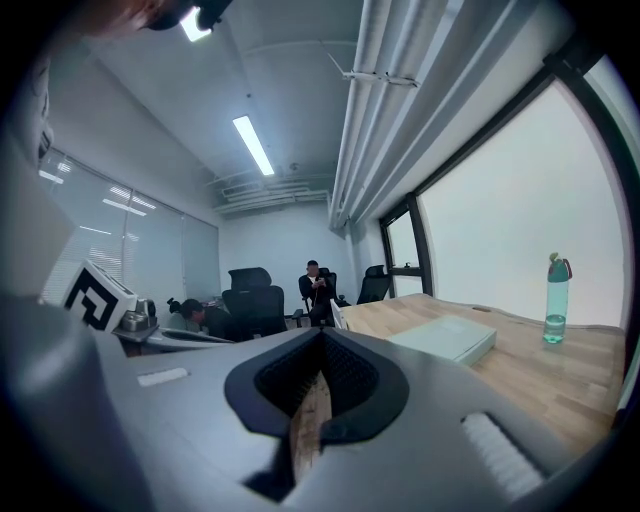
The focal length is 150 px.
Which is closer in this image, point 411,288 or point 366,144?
point 366,144

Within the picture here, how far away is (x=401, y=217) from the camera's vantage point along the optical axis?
6.088 feet

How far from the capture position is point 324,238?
11.235 feet

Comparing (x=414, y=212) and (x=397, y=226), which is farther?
(x=397, y=226)

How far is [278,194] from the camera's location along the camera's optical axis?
308.2 centimetres

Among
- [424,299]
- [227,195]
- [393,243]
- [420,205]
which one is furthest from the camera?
[227,195]

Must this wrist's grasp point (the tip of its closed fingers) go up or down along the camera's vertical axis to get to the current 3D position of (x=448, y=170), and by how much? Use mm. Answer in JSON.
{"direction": "up", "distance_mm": 734}

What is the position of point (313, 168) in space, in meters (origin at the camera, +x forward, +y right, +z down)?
(3.014, -0.213, -1.818)

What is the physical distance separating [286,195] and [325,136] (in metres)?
1.443

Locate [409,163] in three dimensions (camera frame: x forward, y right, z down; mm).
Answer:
(1039, 714, -734)

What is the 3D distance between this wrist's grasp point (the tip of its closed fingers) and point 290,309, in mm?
3376

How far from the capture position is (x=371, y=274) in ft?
6.584

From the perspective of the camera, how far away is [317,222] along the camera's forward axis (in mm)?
3472

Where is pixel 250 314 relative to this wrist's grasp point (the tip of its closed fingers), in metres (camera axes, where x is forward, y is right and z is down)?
(0.941, -0.557, 0.432)

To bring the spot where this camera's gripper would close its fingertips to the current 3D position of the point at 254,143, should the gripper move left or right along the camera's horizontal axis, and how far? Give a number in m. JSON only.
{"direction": "left", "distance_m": 0.904}

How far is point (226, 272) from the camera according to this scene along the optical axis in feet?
10.462

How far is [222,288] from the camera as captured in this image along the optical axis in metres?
3.133

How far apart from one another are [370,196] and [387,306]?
4.925 ft

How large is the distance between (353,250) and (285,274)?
1.571 m

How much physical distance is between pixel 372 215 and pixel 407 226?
62.2 centimetres

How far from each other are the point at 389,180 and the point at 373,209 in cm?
61.6

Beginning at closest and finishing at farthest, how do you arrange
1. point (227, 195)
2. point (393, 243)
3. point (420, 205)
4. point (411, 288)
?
point (420, 205)
point (411, 288)
point (393, 243)
point (227, 195)

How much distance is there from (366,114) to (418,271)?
5.394 feet

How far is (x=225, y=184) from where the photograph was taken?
293.9 centimetres

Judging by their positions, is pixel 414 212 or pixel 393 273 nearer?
pixel 414 212

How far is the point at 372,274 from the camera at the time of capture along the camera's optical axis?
198.9cm

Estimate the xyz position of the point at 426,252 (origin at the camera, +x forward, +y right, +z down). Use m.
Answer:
(1.423, 1.104, 0.005)
